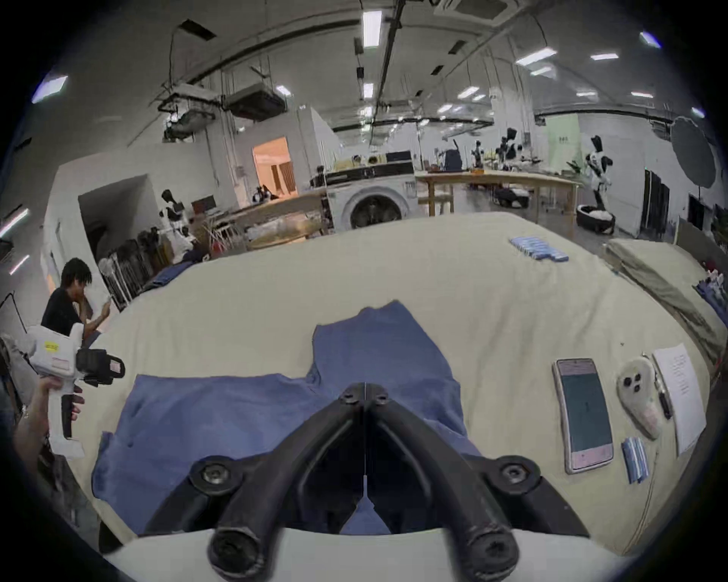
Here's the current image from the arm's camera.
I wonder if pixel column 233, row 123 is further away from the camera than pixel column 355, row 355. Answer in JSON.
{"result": true}
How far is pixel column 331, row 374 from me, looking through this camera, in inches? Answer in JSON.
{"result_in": 11.3}
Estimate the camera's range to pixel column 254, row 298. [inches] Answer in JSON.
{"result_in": 20.5}
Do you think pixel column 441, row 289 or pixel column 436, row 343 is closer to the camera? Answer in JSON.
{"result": "pixel column 436, row 343"}
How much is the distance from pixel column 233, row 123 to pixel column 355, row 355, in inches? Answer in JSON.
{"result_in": 292.5}
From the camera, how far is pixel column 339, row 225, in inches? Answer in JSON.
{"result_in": 56.4}
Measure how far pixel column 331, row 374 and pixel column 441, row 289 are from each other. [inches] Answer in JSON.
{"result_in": 10.8}
